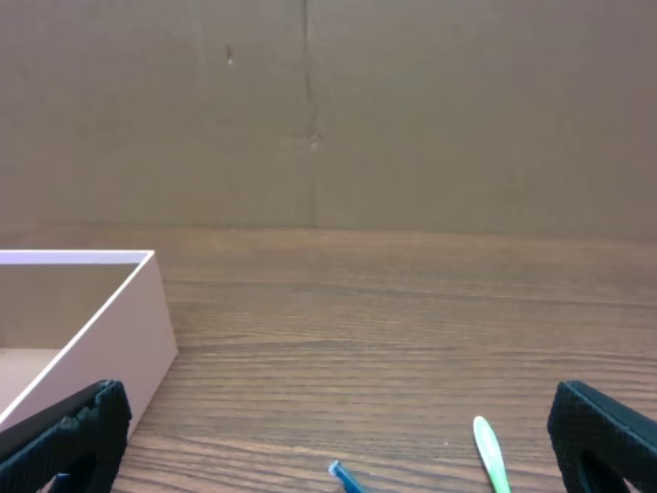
Is the green toothbrush at pixel (483, 433) less than 0.6 m away from the gripper tips or not?
=> Yep.
